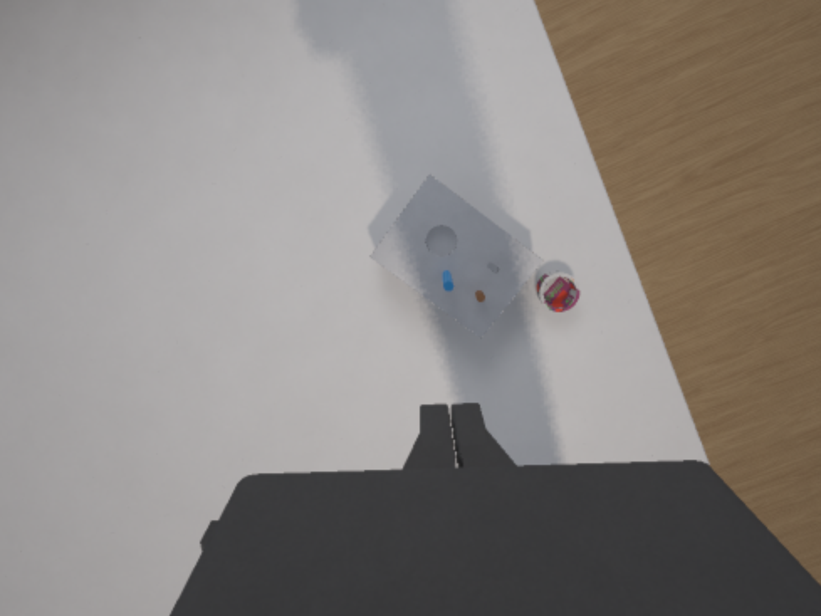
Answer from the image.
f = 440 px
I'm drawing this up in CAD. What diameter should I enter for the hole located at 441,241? 3 cm.
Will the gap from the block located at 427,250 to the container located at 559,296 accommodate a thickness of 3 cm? No.
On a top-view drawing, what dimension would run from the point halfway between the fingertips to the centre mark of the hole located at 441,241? 3 cm.
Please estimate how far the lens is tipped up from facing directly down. 13 degrees.
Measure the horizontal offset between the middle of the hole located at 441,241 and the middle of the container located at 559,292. 13 cm.
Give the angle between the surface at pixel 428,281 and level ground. 0 degrees.
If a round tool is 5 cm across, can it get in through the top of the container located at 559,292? No.
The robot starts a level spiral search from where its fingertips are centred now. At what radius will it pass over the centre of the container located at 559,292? 12 cm.
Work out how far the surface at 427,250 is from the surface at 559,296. 15 cm.
